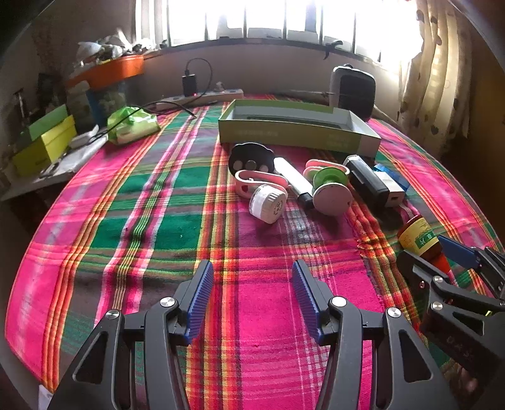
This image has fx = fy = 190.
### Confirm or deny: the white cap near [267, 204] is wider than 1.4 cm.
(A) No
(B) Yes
(B)

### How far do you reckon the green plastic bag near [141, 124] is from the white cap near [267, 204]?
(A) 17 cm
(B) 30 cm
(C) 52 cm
(B)

